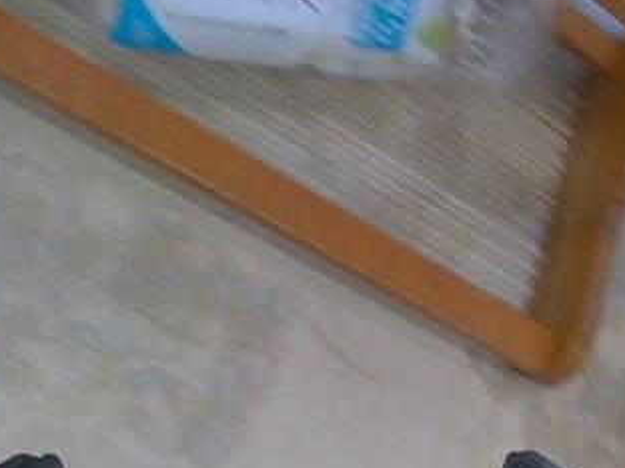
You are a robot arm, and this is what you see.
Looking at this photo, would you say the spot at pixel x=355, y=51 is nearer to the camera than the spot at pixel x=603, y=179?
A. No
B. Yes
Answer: B
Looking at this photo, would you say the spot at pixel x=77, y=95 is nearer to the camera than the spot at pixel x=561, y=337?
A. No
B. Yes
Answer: B
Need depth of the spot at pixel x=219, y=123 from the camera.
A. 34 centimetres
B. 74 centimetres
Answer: A
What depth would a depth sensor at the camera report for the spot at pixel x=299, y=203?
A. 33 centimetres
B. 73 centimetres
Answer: A
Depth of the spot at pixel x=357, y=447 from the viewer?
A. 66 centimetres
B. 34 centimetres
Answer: B
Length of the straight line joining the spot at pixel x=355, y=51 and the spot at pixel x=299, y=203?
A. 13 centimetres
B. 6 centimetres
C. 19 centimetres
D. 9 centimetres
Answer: B
